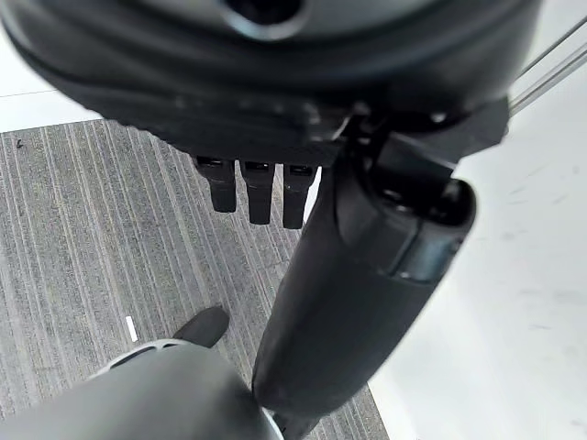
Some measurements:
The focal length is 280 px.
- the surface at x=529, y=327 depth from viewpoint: 10.1 in
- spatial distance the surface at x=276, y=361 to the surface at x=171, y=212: 25.5 in
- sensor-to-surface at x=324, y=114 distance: 2.1 in
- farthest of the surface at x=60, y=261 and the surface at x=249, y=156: the surface at x=60, y=261
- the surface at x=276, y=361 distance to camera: 3.3 in
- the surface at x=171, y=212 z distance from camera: 25.5 in
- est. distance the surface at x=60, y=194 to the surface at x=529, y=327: 32.3 in
